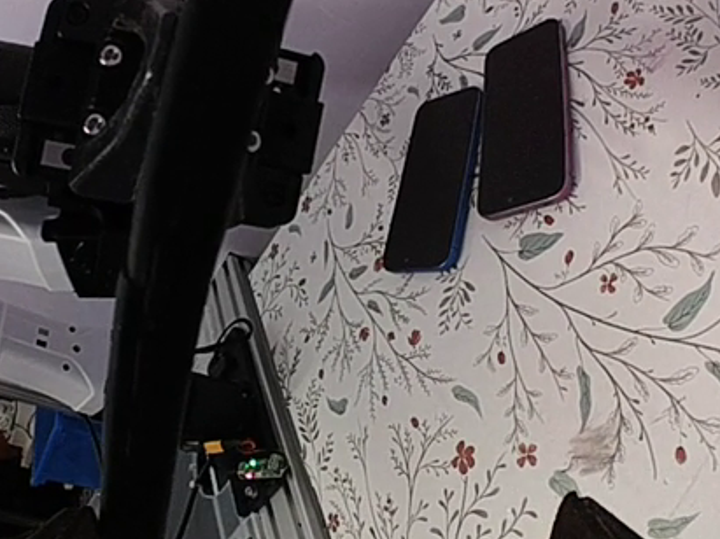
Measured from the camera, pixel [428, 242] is 0.419 meters away.
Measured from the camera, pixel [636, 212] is 0.303 meters away.
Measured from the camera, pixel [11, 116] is 0.220 meters away.
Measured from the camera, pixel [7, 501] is 2.929 meters away.
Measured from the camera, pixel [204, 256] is 0.075 meters away.
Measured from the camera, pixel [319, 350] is 0.500 meters away.
